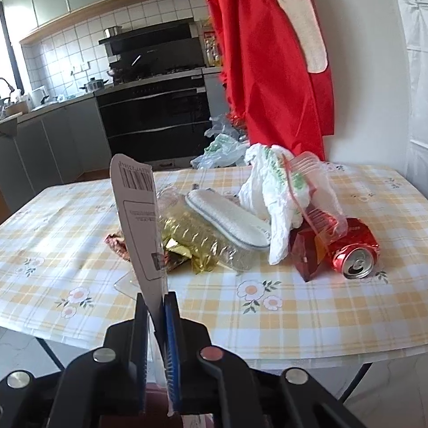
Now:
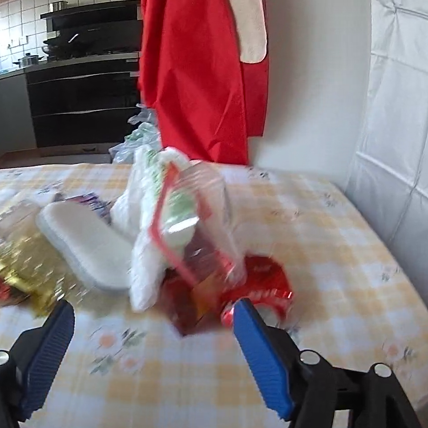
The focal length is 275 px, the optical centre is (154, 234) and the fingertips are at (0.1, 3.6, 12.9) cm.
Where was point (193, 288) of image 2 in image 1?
[315, 237]
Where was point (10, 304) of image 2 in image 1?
[163, 272]
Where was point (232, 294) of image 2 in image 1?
[338, 243]
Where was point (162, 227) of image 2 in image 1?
[293, 192]
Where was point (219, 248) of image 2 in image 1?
[325, 210]
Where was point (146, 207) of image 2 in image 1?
[269, 188]
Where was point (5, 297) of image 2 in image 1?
[164, 264]
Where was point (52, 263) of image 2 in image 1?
[206, 231]
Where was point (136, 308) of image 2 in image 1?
[274, 259]
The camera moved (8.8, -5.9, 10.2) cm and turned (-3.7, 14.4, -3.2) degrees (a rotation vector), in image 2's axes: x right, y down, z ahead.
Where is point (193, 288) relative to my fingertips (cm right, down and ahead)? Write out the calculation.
Match in image 1: (315, 237)
Lens distortion: significant, but it mostly cancels in the depth
Without the rotation = (315, 237) rotated by (3.7, -14.4, 3.2) degrees = (233, 226)
Parallax in y = 226 − 288 = -62 px
Pixels from centre = 226 − 234 = -8 px
Depth = (focal length × move down − pixels from centre × move ahead) ÷ parallax = (275 × (-5.9) − (-8) × 10.2) ÷ (-62) = (-1622.5 − (-81.6)) ÷ (-62) = -1540.9 ÷ (-62) = 24.9 cm
Right of the camera ≈ 3.6 cm
Down from the camera ≈ 5.0 cm
Offset = (right, down, depth) − fingertips = (3.6, 5.0, 24.9) − (0.1, 3.6, 12.9) = (3.5, 1.4, 12.0) cm
Between the fingers? no
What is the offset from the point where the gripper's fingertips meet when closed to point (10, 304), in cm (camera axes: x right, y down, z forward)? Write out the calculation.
Match in image 1: (163, 272)
Lens distortion: too large to triangulate
Depth by eye ≈ 30.4 cm
Right of the camera ≈ -18.2 cm
Down from the camera ≈ 8.8 cm
Offset = (right, down, depth) − fingertips = (-18.2, 8.8, 30.4) − (0.1, 3.6, 12.9) = (-18.3, 5.2, 17.5) cm
Between the fingers? no
